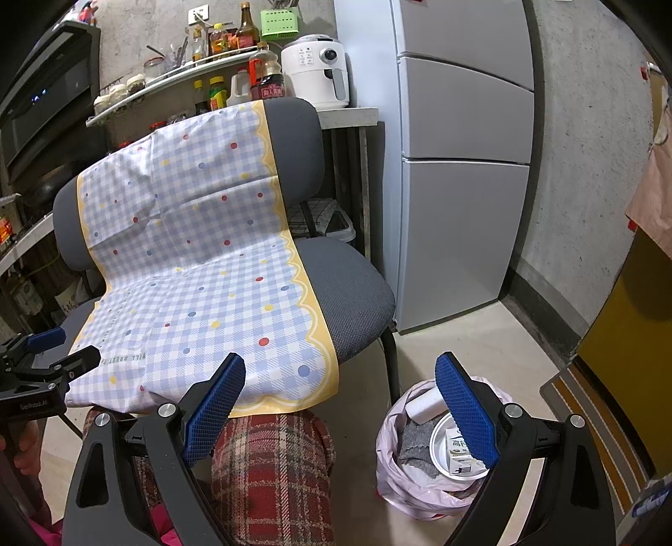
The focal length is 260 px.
Determine whether the surface at (283, 250) or the surface at (355, 208) is closer to the camera.
[A] the surface at (283, 250) [B] the surface at (355, 208)
Answer:
A
How far does the surface at (360, 271) lie from the point of view of this shot?
[A] 17.6 inches [B] 8.2 inches
Answer:
A
From where this photo was taken, how far away is the surface at (301, 185)?
[A] 40.9 inches [B] 140.7 inches [C] 75.8 inches [D] 22.0 inches
Answer:
D
Can you tell how far the surface at (488, 87) is from the camera?
[A] 6.2 inches [B] 29.6 inches [C] 17.6 inches [D] 10.4 inches
Answer:
C
distance camera the surface at (168, 204)
[A] 38.5 inches [B] 19.0 inches
Answer:
B
What's the camera's distance to the surface at (296, 87)?
[A] 89.9 inches [B] 25.6 inches [C] 13.7 inches [D] 48.0 inches
Answer:
B
